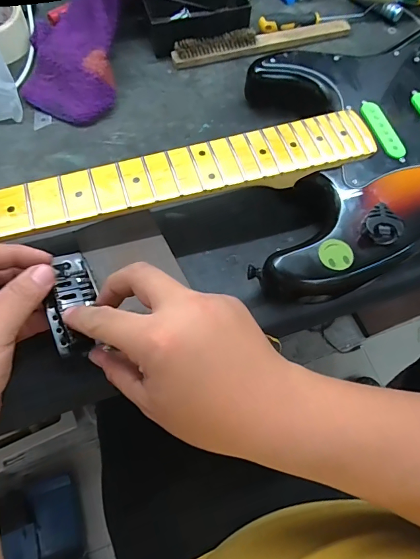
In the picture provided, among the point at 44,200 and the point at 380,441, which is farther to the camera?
the point at 44,200

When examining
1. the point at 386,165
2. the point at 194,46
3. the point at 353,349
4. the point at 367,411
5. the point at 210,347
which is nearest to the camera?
the point at 210,347

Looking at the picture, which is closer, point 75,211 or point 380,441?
point 380,441

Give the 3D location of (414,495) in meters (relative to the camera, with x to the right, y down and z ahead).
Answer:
(0.135, 0.143, 0.257)

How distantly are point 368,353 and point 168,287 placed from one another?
100.9cm

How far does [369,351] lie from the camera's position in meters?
1.113

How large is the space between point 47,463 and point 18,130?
0.826 meters

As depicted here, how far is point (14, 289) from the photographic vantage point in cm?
26.0

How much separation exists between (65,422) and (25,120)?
0.572 meters

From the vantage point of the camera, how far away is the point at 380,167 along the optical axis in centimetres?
35.4

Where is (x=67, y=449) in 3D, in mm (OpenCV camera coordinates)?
(-331, 395, 903)

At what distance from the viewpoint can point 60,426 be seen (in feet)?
2.483

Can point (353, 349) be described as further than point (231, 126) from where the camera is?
Yes

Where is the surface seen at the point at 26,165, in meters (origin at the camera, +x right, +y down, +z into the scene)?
(-0.190, -0.119, 0.402)

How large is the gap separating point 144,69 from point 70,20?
0.307ft

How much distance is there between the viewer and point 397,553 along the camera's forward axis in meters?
0.288

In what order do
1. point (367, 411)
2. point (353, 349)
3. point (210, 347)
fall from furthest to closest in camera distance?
point (353, 349) > point (367, 411) > point (210, 347)

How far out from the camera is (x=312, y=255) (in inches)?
12.47

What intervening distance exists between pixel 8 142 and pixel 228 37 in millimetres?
285

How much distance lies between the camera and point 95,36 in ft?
1.385

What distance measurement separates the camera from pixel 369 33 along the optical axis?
0.511 metres

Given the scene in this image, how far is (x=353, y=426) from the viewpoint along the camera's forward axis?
24.2 centimetres

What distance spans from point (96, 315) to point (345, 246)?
0.204 metres
